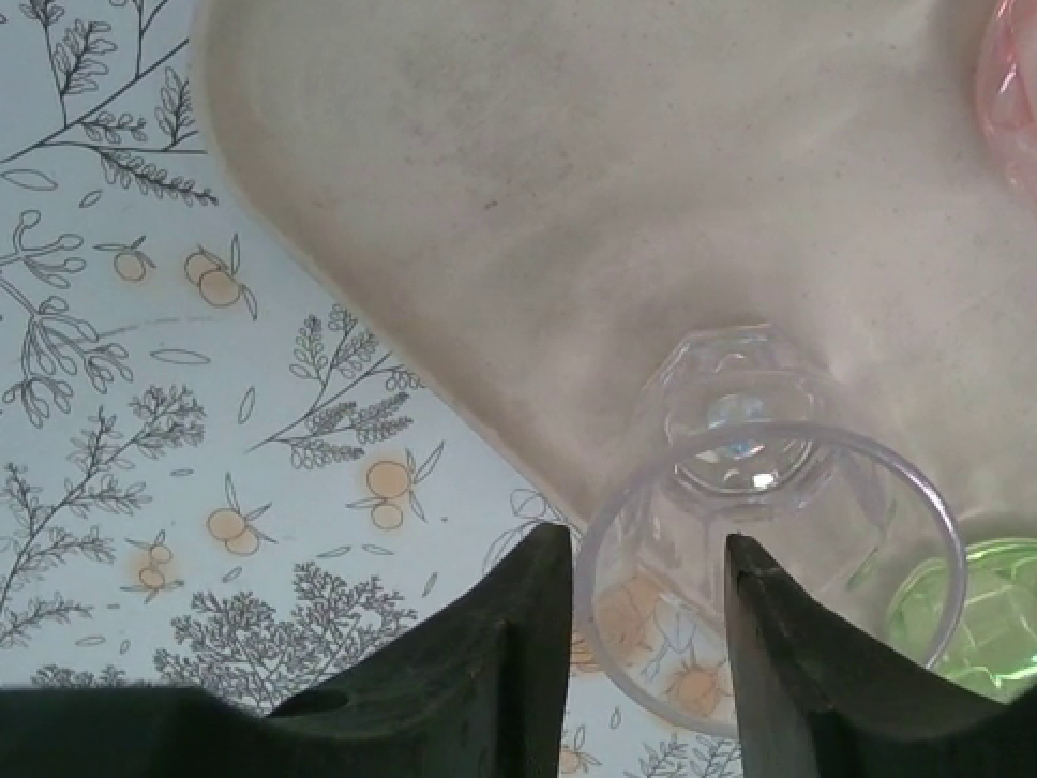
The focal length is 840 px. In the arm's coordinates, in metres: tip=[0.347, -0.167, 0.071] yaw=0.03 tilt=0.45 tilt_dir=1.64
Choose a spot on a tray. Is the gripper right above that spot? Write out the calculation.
Tray: at (558, 148)
Spot straight below the gripper: (653, 426)
Offset right in the image ≈ -0.019 m
Offset up in the image ≈ 0.063 m
Image right, in the arm's axes = (cos(yaw), sin(yaw)) = (cos(0.03), sin(0.03)) = (1.000, 0.030)
Image up, in the arm's axes = (-sin(yaw), cos(yaw)) = (-0.030, 1.000)
Move = offset right × image right + offset up × image up = -0.019 × (1.000, 0.030) + 0.063 × (-0.030, 1.000) = (-0.021, 0.062) m
Goal = tip + move = (0.347, -0.167) + (-0.021, 0.062) = (0.326, -0.105) m
Distance to move = √((-0.021)² + 0.062²) = 0.065 m
Lined up (within 0.02 m)? 0.065 ≥ 0.02, so no
